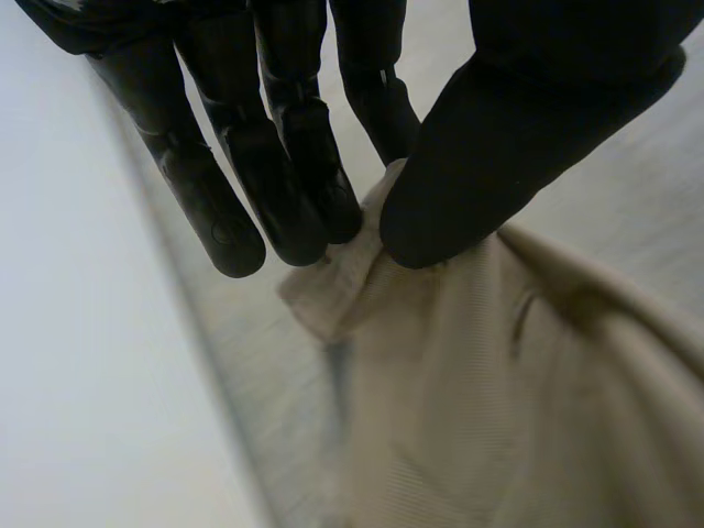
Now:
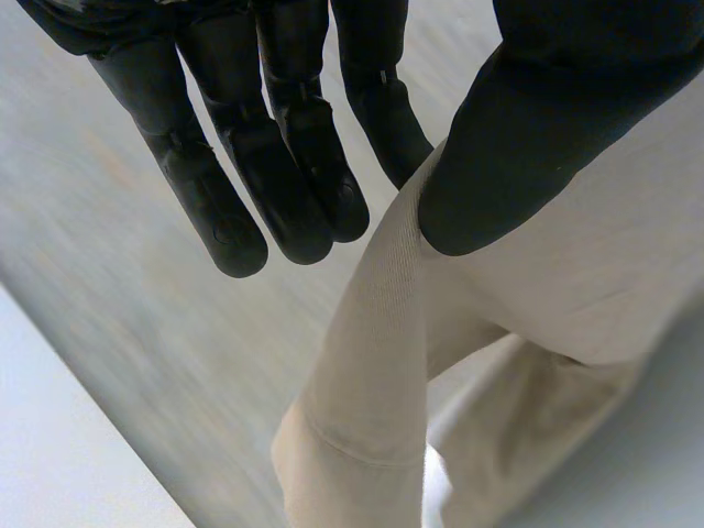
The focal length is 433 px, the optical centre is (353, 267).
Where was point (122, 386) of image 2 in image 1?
[289, 498]
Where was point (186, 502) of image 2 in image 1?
out of view
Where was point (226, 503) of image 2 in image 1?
out of view
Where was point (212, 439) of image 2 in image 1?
out of view
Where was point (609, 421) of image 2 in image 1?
out of view
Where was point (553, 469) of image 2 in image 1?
out of view
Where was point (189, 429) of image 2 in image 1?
out of view
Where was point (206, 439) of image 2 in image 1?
out of view
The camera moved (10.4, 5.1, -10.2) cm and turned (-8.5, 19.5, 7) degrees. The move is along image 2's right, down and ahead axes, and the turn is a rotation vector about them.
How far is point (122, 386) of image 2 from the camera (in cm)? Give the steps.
Match in image 1: (289, 498)
Lens distortion: small
Corrected for the turn = (289, 498) rotated by (8.5, -19.5, -7) degrees = (162, 454)
Parallax in y = 454 - 386 = 68 px
Pixels from centre = 454 - 267 = 187 px
Depth = (focal length × move down - pixels from centre × move ahead) / parallax = (433 × 5.1 - 187 × (-10.2)) / 68 = (2208.3 - (-1907.4)) / 68 = 4115.7 / 68 = 60.5 cm
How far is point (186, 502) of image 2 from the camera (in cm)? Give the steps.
Match in image 1: out of view, so can't triangulate
Depth by eye ≈ 59.2 cm
